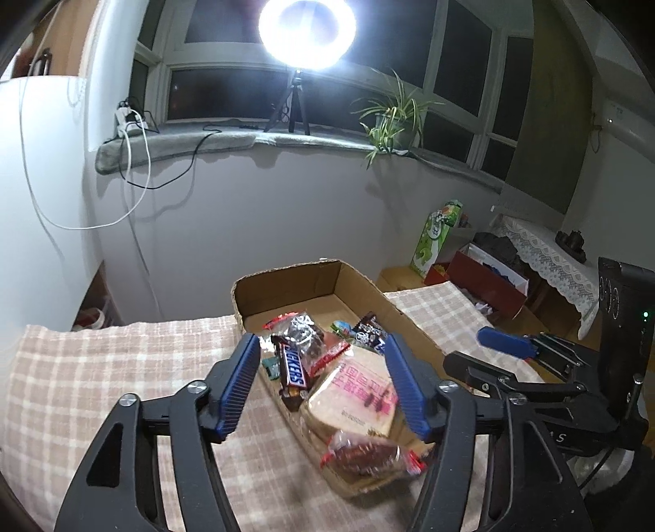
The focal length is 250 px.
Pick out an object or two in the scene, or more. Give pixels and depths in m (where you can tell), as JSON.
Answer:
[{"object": "ring light", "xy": [307, 32]}, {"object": "open cardboard box", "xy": [286, 278], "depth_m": 0.321}]

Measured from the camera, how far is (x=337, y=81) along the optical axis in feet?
3.595

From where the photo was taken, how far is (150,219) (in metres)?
0.531

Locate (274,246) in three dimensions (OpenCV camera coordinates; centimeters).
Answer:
(-13.9, -7.4, 71.6)

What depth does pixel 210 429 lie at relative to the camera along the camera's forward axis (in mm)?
60

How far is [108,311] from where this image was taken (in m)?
0.559

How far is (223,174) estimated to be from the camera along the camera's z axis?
1.797 ft

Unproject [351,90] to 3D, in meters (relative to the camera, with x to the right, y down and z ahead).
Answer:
(0.161, -1.030, 1.150)

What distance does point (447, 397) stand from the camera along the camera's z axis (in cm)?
7.0

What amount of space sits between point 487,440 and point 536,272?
107.6cm

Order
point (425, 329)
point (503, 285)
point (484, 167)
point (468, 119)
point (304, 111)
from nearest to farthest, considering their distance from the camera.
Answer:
point (425, 329), point (304, 111), point (503, 285), point (468, 119), point (484, 167)

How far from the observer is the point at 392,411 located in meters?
0.201

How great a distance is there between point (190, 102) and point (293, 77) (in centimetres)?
78.4

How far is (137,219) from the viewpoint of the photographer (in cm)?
51.3

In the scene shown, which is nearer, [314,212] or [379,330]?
[379,330]

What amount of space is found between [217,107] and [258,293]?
3.940 feet

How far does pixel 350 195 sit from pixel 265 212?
0.819ft

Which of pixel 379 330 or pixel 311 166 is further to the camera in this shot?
pixel 311 166
